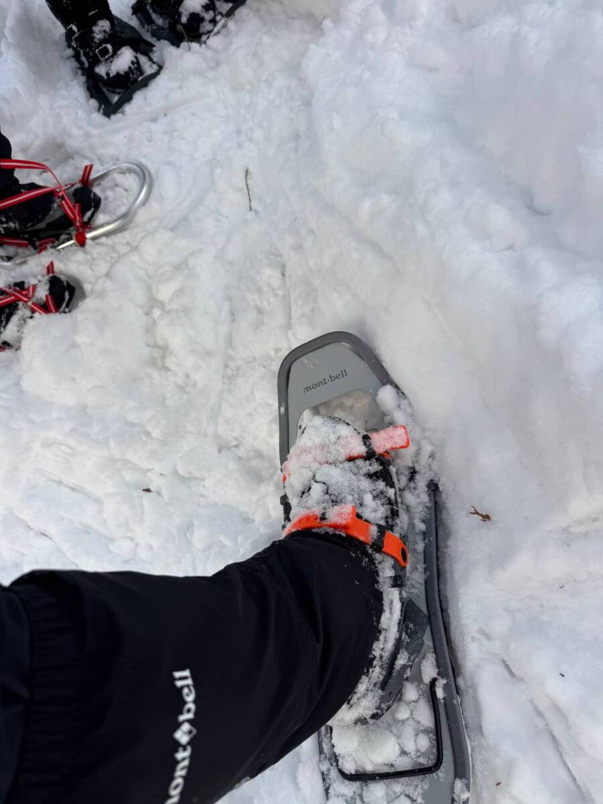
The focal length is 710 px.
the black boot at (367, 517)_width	12 cm
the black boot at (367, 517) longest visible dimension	28 cm
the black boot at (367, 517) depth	68 cm
